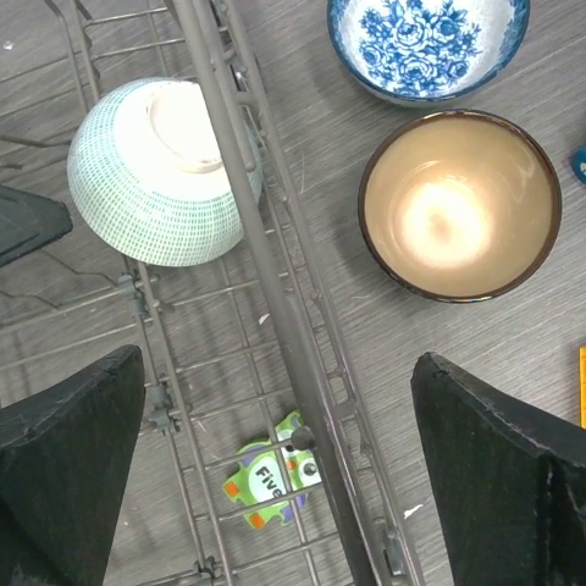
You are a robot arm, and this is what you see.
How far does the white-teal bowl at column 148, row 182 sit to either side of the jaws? 65mm left
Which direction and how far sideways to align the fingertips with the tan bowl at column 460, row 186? 114mm right
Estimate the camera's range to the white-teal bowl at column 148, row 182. 259mm
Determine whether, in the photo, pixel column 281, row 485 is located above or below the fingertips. below
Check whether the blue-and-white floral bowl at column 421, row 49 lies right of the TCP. yes
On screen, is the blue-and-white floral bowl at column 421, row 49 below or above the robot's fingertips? above
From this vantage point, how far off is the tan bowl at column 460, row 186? 338mm
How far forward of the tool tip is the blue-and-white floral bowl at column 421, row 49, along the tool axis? 279mm
